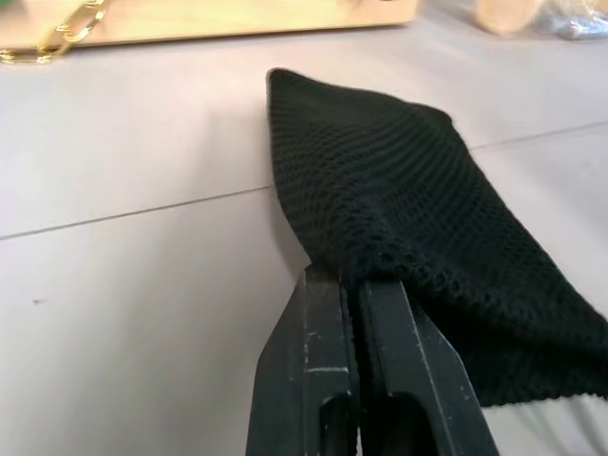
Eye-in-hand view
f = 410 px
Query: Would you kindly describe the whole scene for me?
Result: A gripper with two dark jaws reaches in from the bottom and pinches a black textured cloth item, which spreads out to the right. The pale surface beneath has a thin dark line running across it. Along the top are a light wood-coloured edge, a gold-coloured chain, a blurry tan object and some clear plastic.
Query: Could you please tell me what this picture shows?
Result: A dark gripper is holding a piece of black, ribbed fabric over a pale surface, with a few other items along the far edge.
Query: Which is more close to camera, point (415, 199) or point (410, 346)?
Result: Checking point (415, 199) against point (410, 346), the one with less depth is point (410, 346).
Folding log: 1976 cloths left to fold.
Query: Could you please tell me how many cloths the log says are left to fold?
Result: There are 1976 cloths left to fold.
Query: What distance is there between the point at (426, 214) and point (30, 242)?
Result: The point at (426, 214) and point (30, 242) sit about 12.9 centimeters from each other.
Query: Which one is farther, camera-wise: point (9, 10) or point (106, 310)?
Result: Looking at point (9, 10) and point (106, 310), the one further back is point (9, 10).
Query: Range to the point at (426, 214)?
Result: The photo places the point at (426, 214) at a depth of 12.9 centimeters.
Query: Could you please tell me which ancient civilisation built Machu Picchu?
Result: The Inca
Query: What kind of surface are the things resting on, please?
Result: A plain, whitish flat surface
